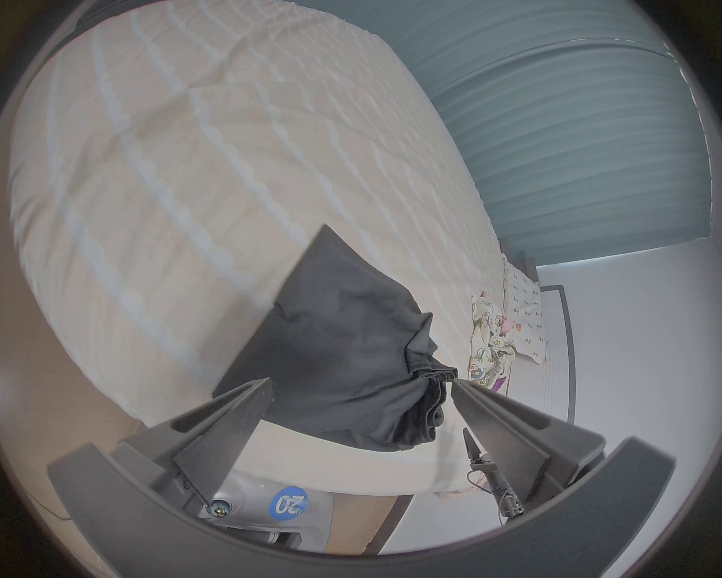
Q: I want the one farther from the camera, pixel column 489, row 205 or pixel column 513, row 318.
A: Pixel column 489, row 205 is further away.
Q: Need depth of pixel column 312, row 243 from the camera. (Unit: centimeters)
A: Maybe 20.6 cm.
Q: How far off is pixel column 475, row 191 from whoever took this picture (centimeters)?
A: That's 94.2 cm.
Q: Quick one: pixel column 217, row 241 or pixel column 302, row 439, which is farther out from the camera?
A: Pixel column 302, row 439 is further away.
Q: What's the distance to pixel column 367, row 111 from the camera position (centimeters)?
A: Looks like 31.9 cm.
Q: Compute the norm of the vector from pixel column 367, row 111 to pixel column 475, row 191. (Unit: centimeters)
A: Just about 91.1 cm.
